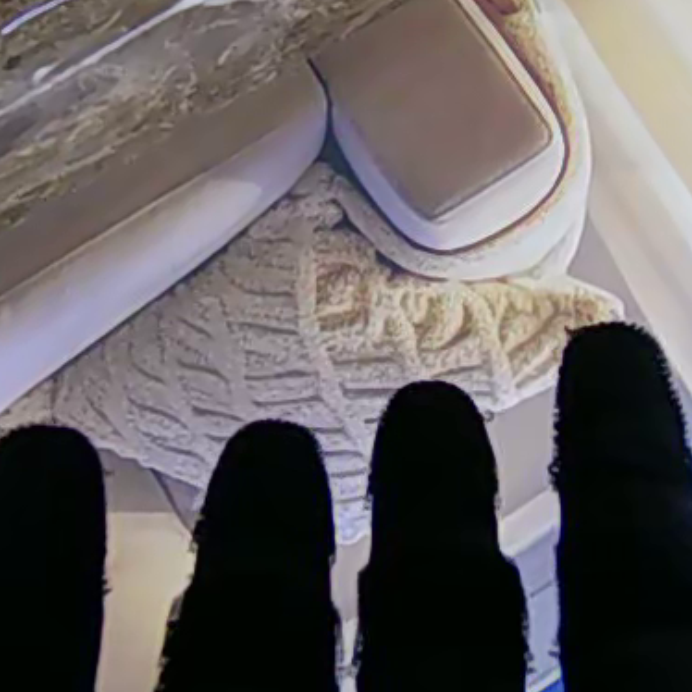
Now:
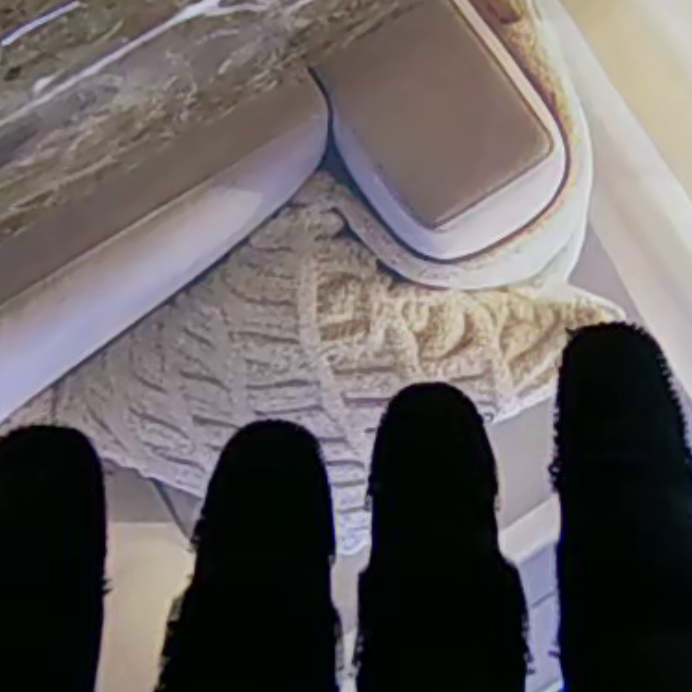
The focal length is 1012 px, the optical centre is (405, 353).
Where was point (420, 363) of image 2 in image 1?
[419, 354]
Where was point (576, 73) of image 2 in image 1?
[574, 64]
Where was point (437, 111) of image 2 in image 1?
[436, 103]
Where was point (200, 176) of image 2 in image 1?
[199, 167]
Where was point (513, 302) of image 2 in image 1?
[511, 293]
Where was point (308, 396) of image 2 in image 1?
[306, 387]
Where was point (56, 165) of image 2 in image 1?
[55, 155]
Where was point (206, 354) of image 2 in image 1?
[205, 345]
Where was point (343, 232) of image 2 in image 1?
[341, 223]
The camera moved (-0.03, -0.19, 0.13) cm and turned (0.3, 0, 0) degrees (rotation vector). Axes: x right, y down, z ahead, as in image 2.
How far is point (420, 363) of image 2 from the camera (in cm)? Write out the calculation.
Match in image 1: (419, 354)
Lens distortion: small
Without the rotation = (419, 354) rotated by (-0.3, 0, 0) degrees = (419, 359)
Parallax in y = 359 - 363 = -4 px, too small to triangulate
Depth by eye ≈ 48.5 cm
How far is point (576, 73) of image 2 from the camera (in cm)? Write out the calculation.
Match in image 1: (574, 64)
Lens distortion: small
Without the rotation = (574, 64) rotated by (-0.3, 0, 0) degrees = (574, 70)
Parallax in y = 70 - 73 = -3 px, too small to triangulate
Depth by eye ≈ 51.2 cm
